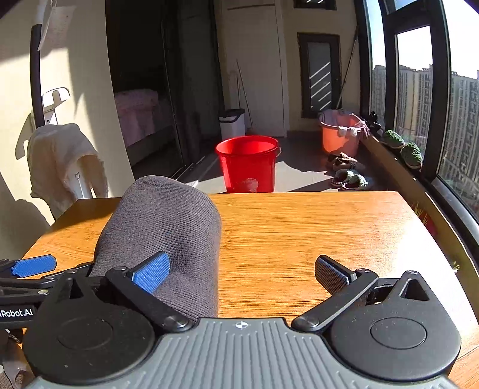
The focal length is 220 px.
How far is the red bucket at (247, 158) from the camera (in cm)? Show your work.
True size: about 28.6 cm
Edges: (220, 164), (275, 163)
Size in the image = sqrt((275 - 220)^2 + (164 - 163)^2) = 55 px
Distance from the camera = focal length * true size / size in the image = 220 * 28.6 / 55 = 114.4 cm
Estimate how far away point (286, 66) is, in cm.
195.6
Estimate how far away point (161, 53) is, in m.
1.34
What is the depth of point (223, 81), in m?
2.13
